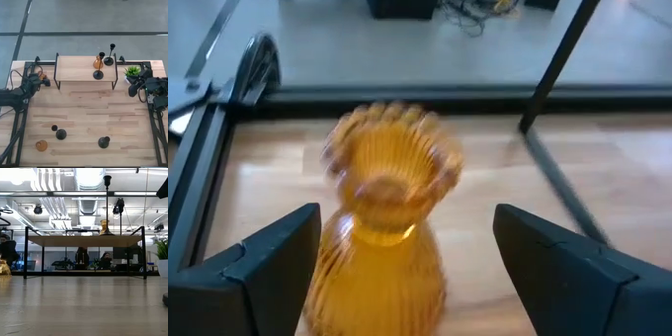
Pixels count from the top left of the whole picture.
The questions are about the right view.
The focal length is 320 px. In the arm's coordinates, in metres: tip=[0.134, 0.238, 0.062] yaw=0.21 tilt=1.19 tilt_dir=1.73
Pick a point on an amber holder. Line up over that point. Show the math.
Amber holder: at (382, 217)
Going straight down, the gripper lands at: (409, 216)
Gap right in the picture ≈ -0.012 m
Gap up in the picture ≈ -0.016 m
Picture right, in the arm's axes = (cos(yaw), sin(yaw)) = (cos(0.21), sin(0.21)) = (0.978, 0.208)
Picture up, in the arm's axes = (-sin(yaw), cos(yaw)) = (-0.208, 0.978)
Move = gap right × picture right + gap up × picture up = -0.012 × (0.978, 0.208) + (-0.016) × (-0.208, 0.978) = (-0.008, -0.018) m
Goal = tip + move = (0.134, 0.238) + (-0.008, -0.018) = (0.126, 0.220) m
Distance to move = √((-0.008)² + (-0.018)²) = 0.01970 m
Lined up before the move (within 0.02 m)? 0.01970 < 0.02, so yes
